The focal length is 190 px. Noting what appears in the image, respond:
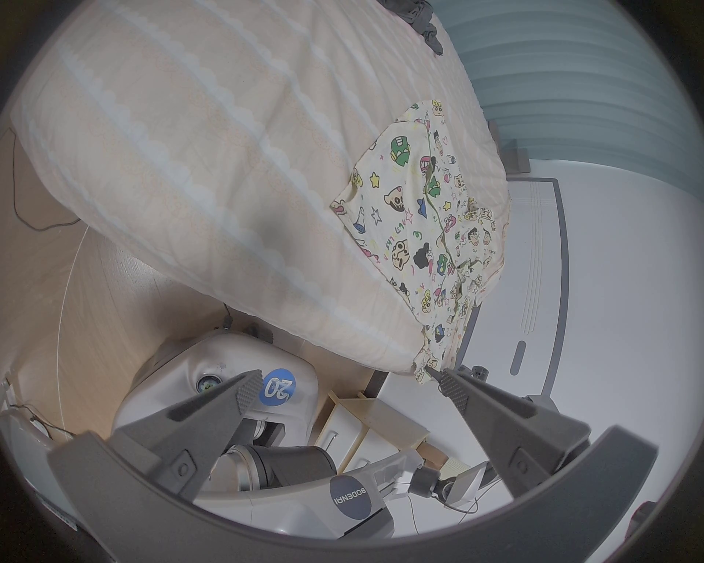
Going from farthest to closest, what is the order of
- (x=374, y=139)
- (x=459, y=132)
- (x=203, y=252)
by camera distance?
(x=459, y=132)
(x=374, y=139)
(x=203, y=252)

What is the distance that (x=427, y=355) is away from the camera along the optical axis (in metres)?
0.47

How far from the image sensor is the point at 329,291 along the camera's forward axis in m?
0.23

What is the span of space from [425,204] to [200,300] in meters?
0.62

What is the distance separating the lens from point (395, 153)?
0.849ft

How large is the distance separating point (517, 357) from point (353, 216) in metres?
0.93

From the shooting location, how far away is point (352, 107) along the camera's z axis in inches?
7.73

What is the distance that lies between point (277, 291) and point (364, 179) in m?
0.18

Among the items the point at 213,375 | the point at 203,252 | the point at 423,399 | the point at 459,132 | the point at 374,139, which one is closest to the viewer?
the point at 203,252

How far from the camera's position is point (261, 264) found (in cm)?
17.2

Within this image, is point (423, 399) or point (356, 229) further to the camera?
point (423, 399)

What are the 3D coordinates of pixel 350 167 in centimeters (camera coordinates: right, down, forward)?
(-0.1, -14.1, 21.3)

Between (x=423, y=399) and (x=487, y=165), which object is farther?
(x=423, y=399)

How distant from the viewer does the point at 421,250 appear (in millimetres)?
333

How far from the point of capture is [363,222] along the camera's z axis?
9.20 inches

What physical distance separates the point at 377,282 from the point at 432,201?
22.0 cm

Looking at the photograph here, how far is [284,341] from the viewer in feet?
2.21

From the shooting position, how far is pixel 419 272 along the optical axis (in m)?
0.35

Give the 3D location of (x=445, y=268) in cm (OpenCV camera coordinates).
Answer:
(24.1, -3.4, 45.4)

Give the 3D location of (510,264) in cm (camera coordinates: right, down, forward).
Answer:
(84.8, -9.3, 82.1)

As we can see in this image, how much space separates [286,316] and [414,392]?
3.098 ft

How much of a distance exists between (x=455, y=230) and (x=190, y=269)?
55.8 centimetres

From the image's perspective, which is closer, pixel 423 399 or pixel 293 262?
pixel 293 262
